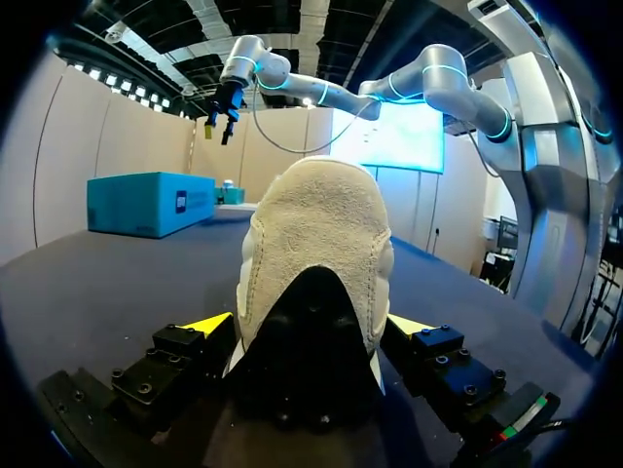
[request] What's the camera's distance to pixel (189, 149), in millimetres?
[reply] I'd estimate 2354 mm.
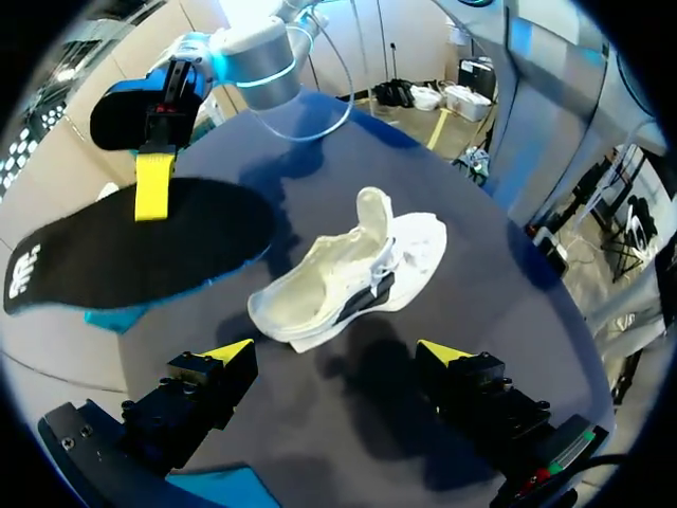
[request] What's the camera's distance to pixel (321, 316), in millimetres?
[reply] I'd estimate 244 mm.
